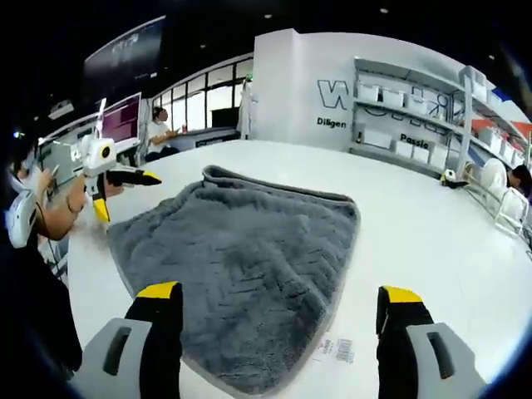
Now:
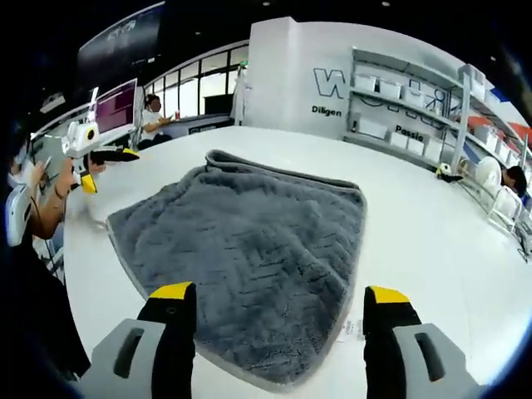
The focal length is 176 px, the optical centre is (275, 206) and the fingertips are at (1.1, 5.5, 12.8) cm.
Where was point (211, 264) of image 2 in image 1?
[195, 276]
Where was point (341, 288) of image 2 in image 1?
[319, 306]
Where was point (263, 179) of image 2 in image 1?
[254, 194]
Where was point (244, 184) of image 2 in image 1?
[236, 199]
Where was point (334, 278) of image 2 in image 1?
[313, 296]
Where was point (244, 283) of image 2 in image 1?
[224, 296]
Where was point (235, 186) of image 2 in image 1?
[227, 201]
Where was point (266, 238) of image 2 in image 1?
[248, 254]
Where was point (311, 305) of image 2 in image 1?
[287, 321]
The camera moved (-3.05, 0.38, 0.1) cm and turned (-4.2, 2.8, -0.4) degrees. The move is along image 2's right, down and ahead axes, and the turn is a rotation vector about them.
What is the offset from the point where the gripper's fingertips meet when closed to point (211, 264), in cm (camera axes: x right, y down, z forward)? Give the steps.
In image 1: (195, 276)
Lens distortion: too large to triangulate
Depth by eye ~ 17.6 cm
Right of the camera ~ -7.0 cm
Down from the camera ~ 6.4 cm
Offset = (right, down, depth) - fingertips = (-7.0, 6.4, 17.6) - (1.1, 5.5, 12.8) = (-8.1, 0.9, 4.8) cm
Between the fingers? no
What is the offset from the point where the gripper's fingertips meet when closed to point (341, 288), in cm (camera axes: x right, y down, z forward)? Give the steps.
In image 1: (319, 306)
Lens distortion: too large to triangulate
Depth by eye ~ 15.0 cm
Right of the camera ~ 6.4 cm
Down from the camera ~ 8.0 cm
Offset = (right, down, depth) - fingertips = (6.4, 8.0, 15.0) - (1.1, 5.5, 12.8) = (5.3, 2.5, 2.2) cm
Between the fingers? no
